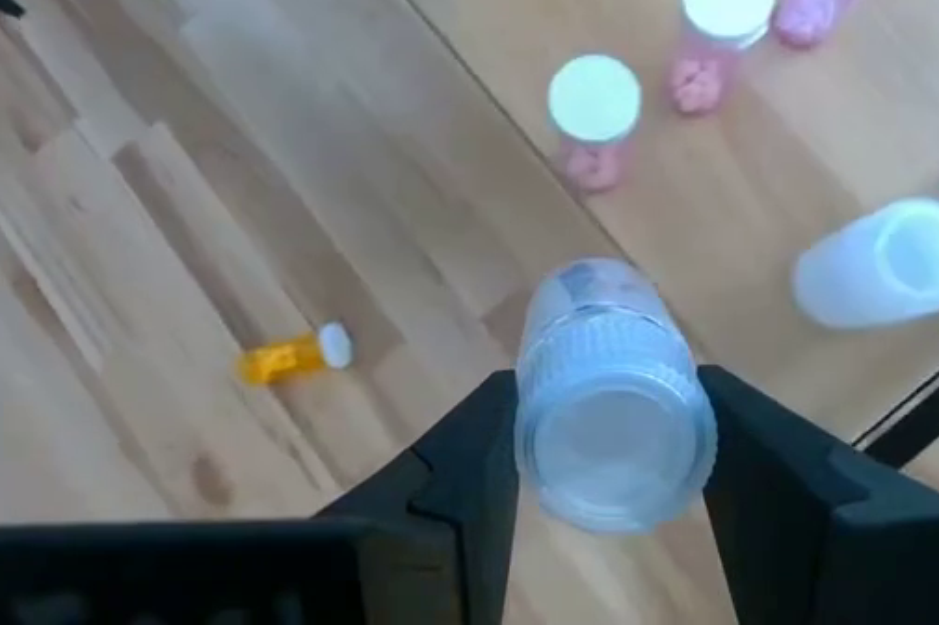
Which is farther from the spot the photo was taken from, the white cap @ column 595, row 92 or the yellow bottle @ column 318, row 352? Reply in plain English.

Seen from the camera, of the white cap @ column 595, row 92 and the yellow bottle @ column 318, row 352 the further one is the yellow bottle.

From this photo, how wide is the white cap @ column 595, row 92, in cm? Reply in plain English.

Width-wise, the white cap @ column 595, row 92 comes in at 2.6 centimetres.

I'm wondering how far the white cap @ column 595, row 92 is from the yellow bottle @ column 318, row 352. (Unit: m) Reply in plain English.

The actual distance between the yellow bottle @ column 318, row 352 and the white cap @ column 595, row 92 is close to 0.270 metres.

